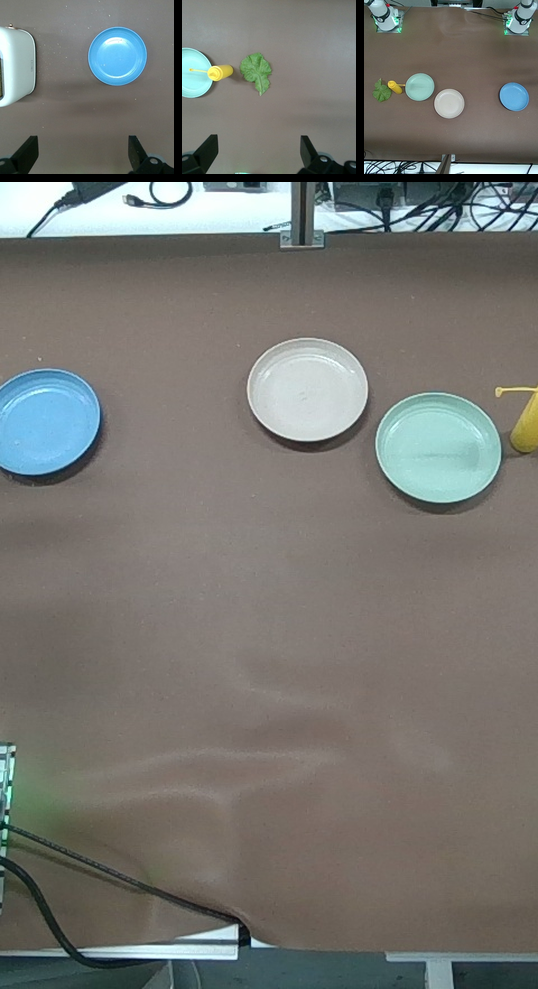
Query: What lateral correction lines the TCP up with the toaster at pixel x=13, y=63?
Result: 20.6cm left.
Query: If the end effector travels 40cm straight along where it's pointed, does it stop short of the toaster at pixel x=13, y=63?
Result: No.
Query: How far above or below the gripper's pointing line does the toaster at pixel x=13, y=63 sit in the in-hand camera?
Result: Nudge it 8.7cm up.
